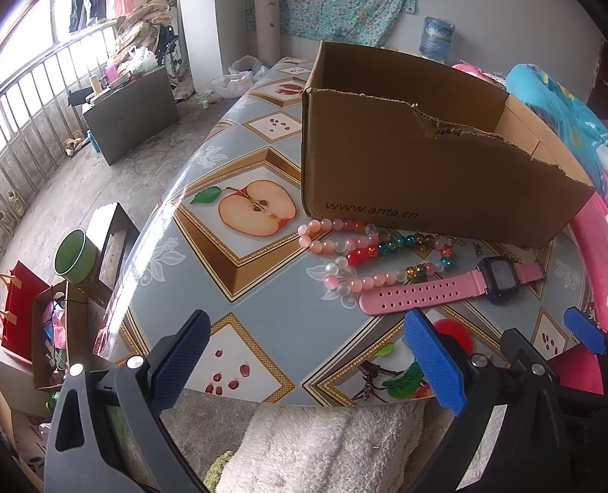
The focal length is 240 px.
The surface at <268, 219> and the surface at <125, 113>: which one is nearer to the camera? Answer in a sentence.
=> The surface at <268, 219> is the nearer one.
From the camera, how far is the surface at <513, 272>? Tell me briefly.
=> 163 millimetres, roughly.
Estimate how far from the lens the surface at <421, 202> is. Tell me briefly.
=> About 171 millimetres.
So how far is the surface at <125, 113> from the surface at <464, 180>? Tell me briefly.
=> About 1537 millimetres.
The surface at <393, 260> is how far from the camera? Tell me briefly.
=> About 188 millimetres.
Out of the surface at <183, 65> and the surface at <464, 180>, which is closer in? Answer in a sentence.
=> The surface at <464, 180> is closest.
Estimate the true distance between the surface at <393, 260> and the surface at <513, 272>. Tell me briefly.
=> ~126 millimetres
